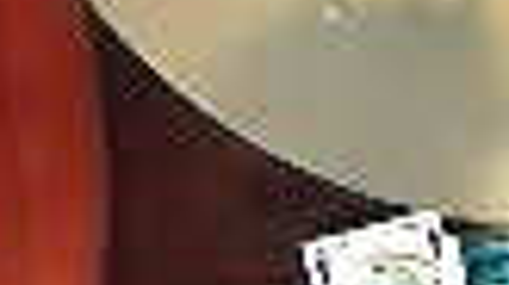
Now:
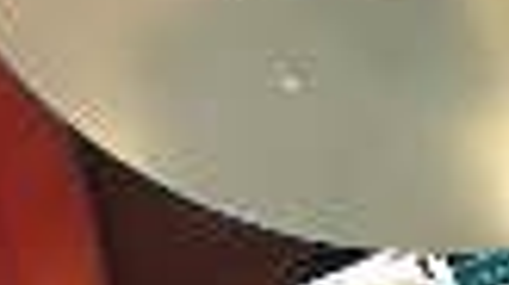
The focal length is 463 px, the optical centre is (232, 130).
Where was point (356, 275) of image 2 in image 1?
[363, 240]
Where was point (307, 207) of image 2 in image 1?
[327, 148]
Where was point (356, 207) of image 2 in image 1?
[376, 156]
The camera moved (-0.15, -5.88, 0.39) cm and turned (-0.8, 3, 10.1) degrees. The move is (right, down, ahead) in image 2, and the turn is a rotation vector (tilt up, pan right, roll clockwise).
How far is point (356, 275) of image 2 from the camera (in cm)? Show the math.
Same point in image 1: (363, 240)
Lens distortion: too large to triangulate
Estimated depth ≈ 39.9 cm
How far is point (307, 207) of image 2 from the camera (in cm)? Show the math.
Same point in image 1: (327, 148)
Lens distortion: small
With the camera's turn undone = (327, 148) rotated by (0.8, -3, -10.1) degrees = (303, 127)
Parallax in y = 127 − 207 = -80 px
Pixels from centre = 127 − 130 = -3 px
Depth = (focal length × move down − pixels from centre × move ahead) ÷ parallax = (463 × (-5.88) − (-3) × 0.39) ÷ (-80) = (-2722.44 − (-1.17)) ÷ (-80) = -2721.27 ÷ (-80) = 34.0 cm
